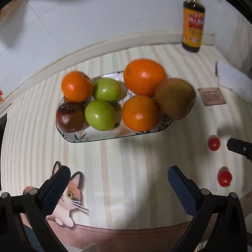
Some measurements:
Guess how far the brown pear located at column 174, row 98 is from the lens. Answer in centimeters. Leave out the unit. 14.9
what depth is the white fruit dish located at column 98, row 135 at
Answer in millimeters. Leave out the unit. 225
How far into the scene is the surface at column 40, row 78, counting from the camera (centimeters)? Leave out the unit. 36.1
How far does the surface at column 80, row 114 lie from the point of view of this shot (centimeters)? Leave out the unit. 20.6
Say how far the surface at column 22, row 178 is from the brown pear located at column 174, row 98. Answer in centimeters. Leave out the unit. 45.0
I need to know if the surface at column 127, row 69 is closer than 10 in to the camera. yes
